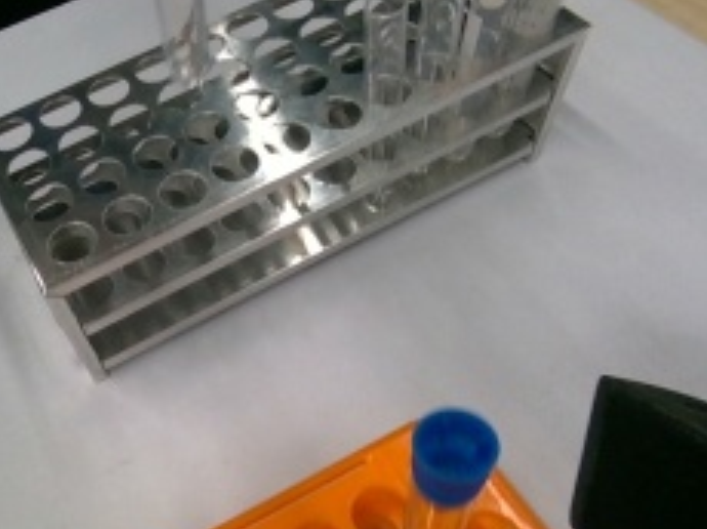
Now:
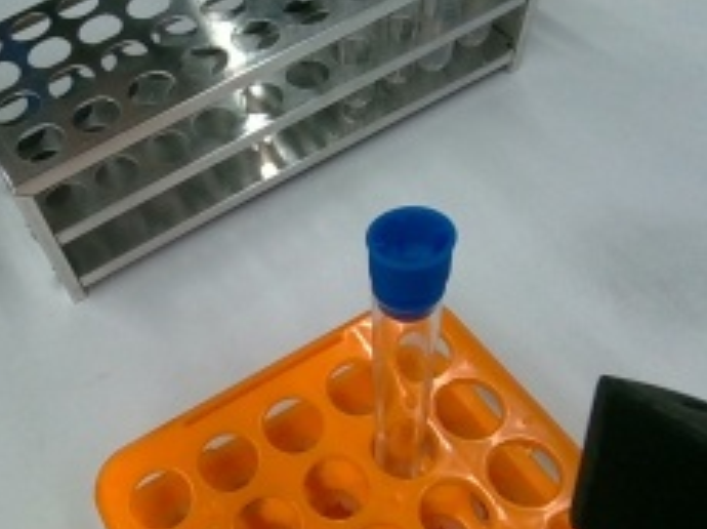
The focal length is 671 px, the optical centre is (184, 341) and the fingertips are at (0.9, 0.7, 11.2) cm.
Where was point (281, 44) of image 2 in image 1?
[312, 150]
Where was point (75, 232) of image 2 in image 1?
[101, 324]
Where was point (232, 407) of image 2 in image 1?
[258, 527]
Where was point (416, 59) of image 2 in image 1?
[440, 156]
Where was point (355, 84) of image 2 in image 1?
[380, 181]
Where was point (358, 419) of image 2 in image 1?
out of view
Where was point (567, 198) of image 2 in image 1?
[583, 299]
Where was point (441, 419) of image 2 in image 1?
out of view
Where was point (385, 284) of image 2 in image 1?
[430, 486]
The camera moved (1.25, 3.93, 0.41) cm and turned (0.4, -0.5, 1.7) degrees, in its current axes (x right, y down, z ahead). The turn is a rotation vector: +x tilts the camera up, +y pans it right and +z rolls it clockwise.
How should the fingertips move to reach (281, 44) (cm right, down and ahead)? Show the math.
In image 1: (312, 150)
Lens distortion: small
With the camera's turn undone = (312, 150) rotated by (-0.4, 0.5, -1.7) degrees = (312, 151)
Shift in y = 151 − 44 = 107 px
Pixels from centre = 151 − 341 = -190 px
Depth = (focal length × move down − pixels from centre × move ahead) ÷ shift = (671 × 3.93 − (-190) × 0.41) ÷ 107 = (2637.03 − (-77.9)) ÷ 107 = 2714.93 ÷ 107 = 25.4 cm
Right of the camera = (x − centre x) × depth ÷ focal length = (281 − 184) × 25.4 ÷ 671 = 3.7 cm
Down from the camera = (y − centre y) × depth ÷ focal length = (44 − 341) × 25.4 ÷ 671 = -11.2 cm
Offset = (right, down, depth) − fingertips = (3.7, -11.2, 25.4) − (0.9, 0.7, 11.2) = (2.8, -11.9, 14.2) cm
Would the fingertips close on that exact spot? no
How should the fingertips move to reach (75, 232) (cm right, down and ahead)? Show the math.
In image 1: (101, 324)
Lens distortion: small
With the camera's turn undone = (101, 324) rotated by (-0.4, 0.5, -1.7) degrees = (107, 331)
Shift in y = 331 − 232 = 99 px
Pixels from centre = 331 − 341 = -10 px
Depth = (focal length × move down − pixels from centre × move ahead) ÷ shift = (671 × 3.93 − (-10) × 0.41) ÷ 99 = (2637.03 − (-4.1)) ÷ 99 = 2641.13 ÷ 99 = 26.7 cm
Right of the camera = (x − centre x) × depth ÷ focal length = (75 − 184) × 26.7 ÷ 671 = -4.3 cm
Down from the camera = (y − centre y) × depth ÷ focal length = (232 − 341) × 26.7 ÷ 671 = -4.3 cm
Offset = (right, down, depth) − fingertips = (-4.3, -4.3, 26.7) − (0.9, 0.7, 11.2) = (-5.2, -5.0, 15.5) cm
Would the fingertips close on that exact spot? no
